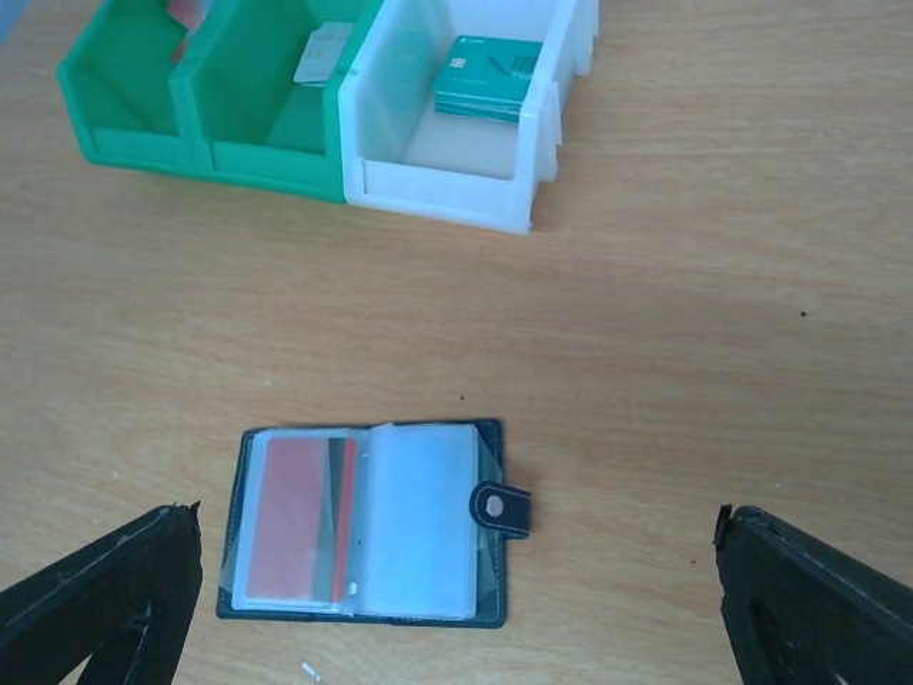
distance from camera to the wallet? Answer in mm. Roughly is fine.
295 mm
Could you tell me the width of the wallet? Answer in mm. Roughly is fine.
99 mm
